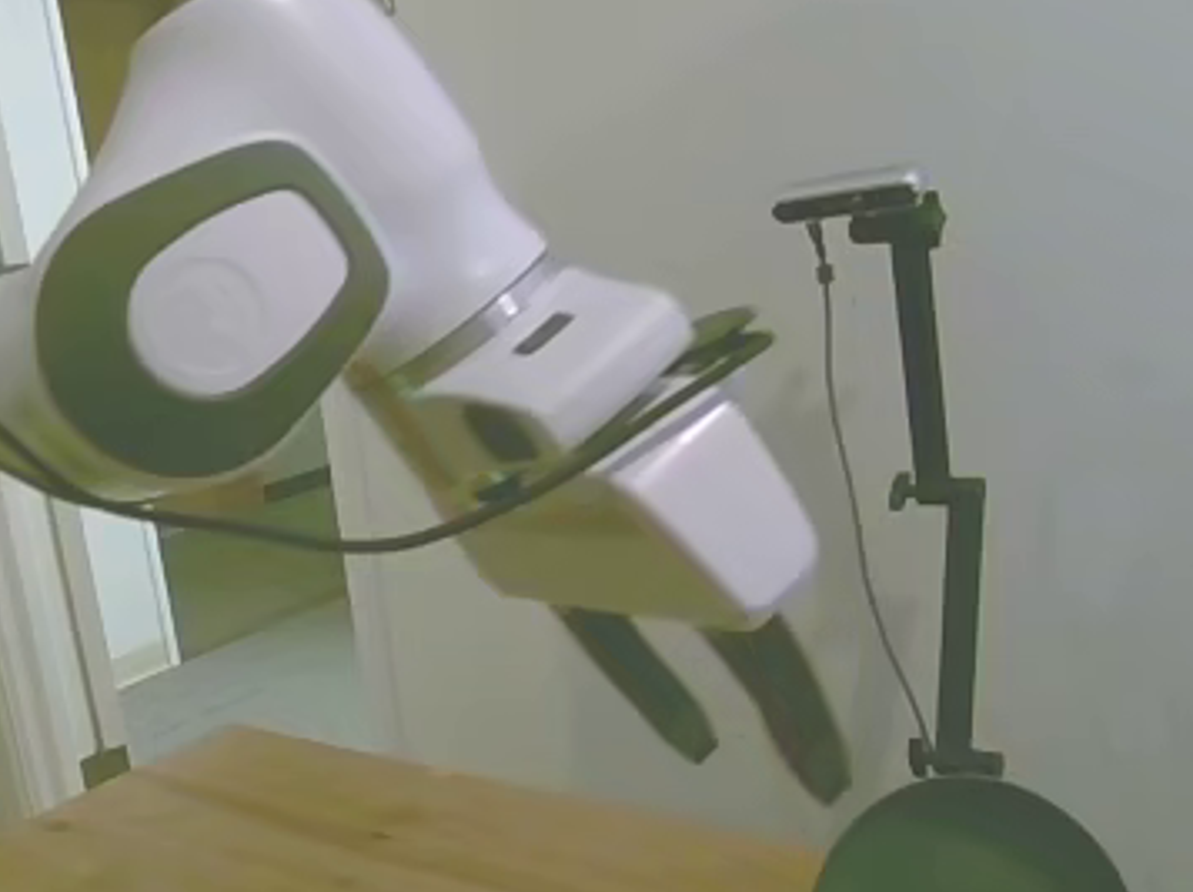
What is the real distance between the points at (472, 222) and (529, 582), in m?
0.16
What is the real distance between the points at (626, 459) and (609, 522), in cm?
4.9
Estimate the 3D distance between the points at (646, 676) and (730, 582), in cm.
15.7
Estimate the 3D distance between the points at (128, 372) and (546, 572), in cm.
20.3
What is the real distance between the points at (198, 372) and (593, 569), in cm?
16.9
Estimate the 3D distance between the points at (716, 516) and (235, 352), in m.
0.15
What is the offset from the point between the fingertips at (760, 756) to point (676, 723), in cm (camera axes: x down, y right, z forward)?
-1.0, -2.7, 3.2
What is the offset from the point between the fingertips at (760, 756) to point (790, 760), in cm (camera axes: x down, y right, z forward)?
-0.6, -0.2, -5.1
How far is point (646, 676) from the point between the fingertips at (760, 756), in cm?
5.7
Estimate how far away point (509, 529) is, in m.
0.52
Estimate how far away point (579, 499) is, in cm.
44.9
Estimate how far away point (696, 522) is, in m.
0.40
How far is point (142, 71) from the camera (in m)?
0.41
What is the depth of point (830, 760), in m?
0.48
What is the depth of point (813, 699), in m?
0.47
